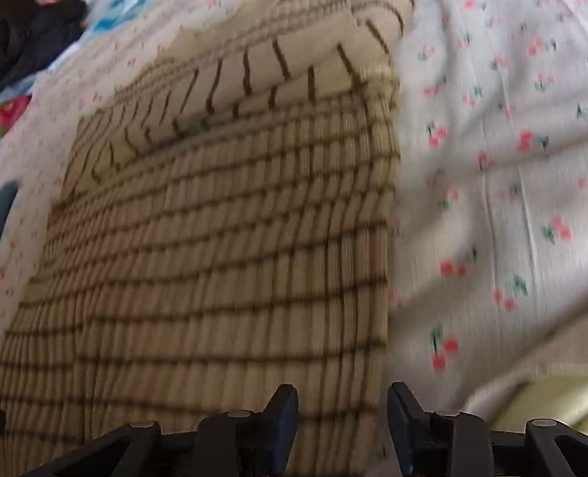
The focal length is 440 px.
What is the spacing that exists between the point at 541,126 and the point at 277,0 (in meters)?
0.319

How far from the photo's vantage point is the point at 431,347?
16.9cm

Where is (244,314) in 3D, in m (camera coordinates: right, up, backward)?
(-0.026, -0.039, -0.227)

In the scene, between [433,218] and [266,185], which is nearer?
[433,218]

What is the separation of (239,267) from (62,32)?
97.0 cm

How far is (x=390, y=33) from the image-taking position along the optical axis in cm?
28.9

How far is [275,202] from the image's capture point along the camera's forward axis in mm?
261

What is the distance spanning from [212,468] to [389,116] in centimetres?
23.1

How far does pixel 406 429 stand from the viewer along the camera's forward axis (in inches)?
3.55

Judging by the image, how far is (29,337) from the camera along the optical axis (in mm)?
312

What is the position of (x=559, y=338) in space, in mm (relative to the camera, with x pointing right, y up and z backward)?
(95, -34, -137)

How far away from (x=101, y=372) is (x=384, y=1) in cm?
33.8

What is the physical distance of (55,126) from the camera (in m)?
0.569

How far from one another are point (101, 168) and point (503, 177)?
1.132 ft

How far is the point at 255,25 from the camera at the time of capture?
0.406 meters

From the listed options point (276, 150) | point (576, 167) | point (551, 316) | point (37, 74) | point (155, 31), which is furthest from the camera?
point (37, 74)

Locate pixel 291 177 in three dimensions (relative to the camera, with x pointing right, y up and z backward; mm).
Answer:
(-2, 36, -266)

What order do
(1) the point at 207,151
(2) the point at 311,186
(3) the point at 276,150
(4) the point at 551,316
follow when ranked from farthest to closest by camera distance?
(1) the point at 207,151, (3) the point at 276,150, (2) the point at 311,186, (4) the point at 551,316

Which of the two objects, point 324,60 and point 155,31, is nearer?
point 324,60

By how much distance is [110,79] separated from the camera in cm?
55.2

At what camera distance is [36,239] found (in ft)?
1.380

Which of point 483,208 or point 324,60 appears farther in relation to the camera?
point 324,60

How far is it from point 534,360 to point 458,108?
16.9 cm
